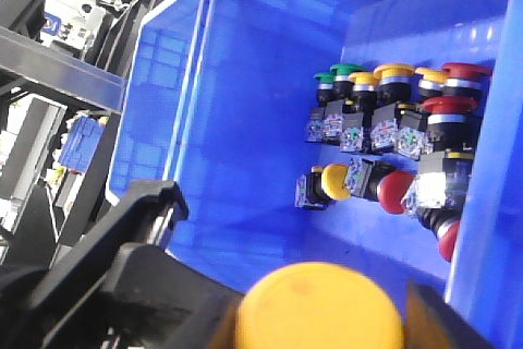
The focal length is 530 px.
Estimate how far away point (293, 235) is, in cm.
58.6
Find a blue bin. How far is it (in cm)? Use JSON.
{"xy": [163, 70], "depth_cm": 90.1}
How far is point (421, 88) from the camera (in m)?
0.423
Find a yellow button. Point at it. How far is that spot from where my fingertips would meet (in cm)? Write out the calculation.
Where the fingertips would meet: at (320, 328), depth ~ 11.7 cm
Yellow button: at (318, 331), depth ~ 10.3 cm
Ahead = object depth - fingertip depth = 10.3 - 11.7 = -1.4 cm
Right of the fingertips ~ 0.0 cm
Down from the fingertips ~ -0.4 cm
Total distance = sqrt(ahead**2 + right**2 + down**2) = sqrt((-1.4)**2 + 0.0**2 + (-0.4)**2) = 1.5 cm
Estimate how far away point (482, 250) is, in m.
0.181
